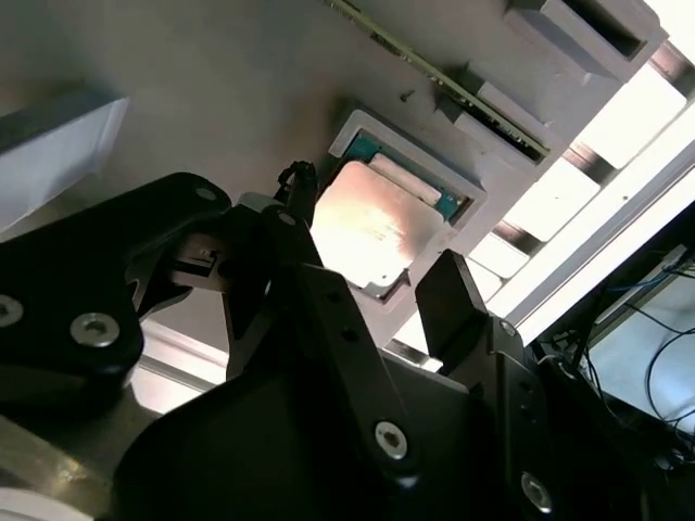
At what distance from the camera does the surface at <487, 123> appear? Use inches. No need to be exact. 5 inches, roughly.
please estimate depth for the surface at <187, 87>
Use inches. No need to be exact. Its depth is about 6 inches.
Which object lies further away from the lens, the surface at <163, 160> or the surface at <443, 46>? the surface at <163, 160>
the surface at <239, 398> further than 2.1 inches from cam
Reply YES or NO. YES.
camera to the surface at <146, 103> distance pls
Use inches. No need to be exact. Maybe 6 inches.
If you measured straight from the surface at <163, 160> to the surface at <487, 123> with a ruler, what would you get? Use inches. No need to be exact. Looks like 5 inches.
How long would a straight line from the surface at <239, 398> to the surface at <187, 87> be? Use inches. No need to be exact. Looks like 5 inches.
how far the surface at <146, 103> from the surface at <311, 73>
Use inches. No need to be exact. 2 inches
